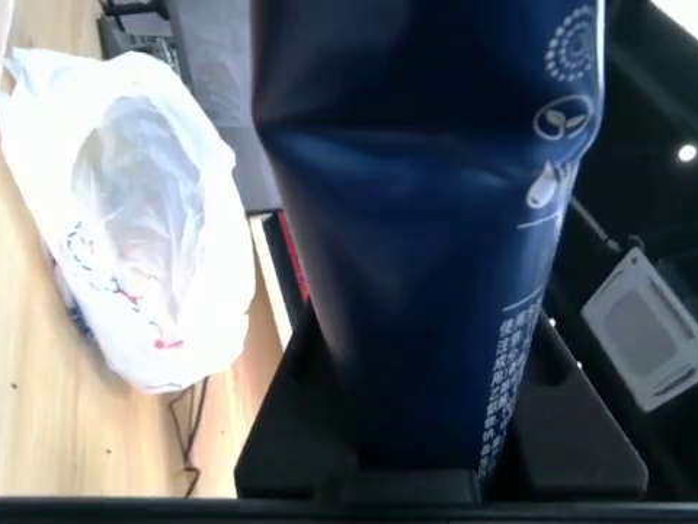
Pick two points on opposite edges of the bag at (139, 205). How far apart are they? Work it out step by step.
Actual size ≈ 31.2 cm
Edge pixels: (77, 57), (210, 374)
Size in pixels = √((210 − 77)² + (374 − 57)²) = 344 px
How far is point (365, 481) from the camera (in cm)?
6.4
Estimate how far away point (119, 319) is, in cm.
37.5
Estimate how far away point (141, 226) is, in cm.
56.6
